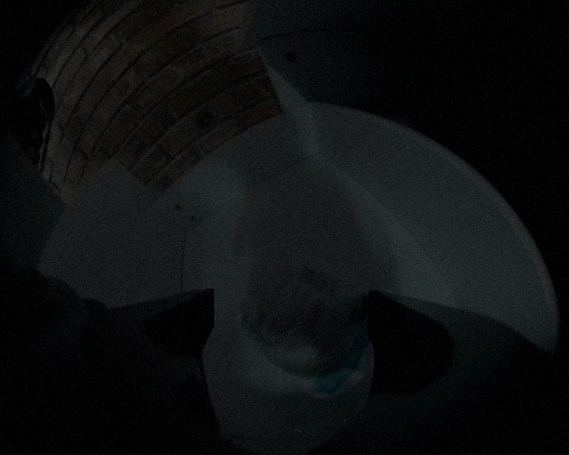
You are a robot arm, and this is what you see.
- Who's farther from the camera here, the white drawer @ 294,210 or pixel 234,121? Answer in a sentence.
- Pixel 234,121 is deeper.
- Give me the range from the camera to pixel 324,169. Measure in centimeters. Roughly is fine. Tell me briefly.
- Estimated at 19 cm.
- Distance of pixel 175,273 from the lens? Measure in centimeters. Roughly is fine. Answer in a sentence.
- Pixel 175,273 sits about 17 cm away.
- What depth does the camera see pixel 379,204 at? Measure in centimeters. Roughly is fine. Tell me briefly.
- Roughly 13 cm from the viewpoint.
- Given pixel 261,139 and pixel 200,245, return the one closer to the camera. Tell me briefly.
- Closer: pixel 261,139
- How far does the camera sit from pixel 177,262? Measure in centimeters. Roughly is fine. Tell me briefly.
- Depth: 19 cm.
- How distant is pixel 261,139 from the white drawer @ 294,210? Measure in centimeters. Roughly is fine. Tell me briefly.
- About 11 cm apart.
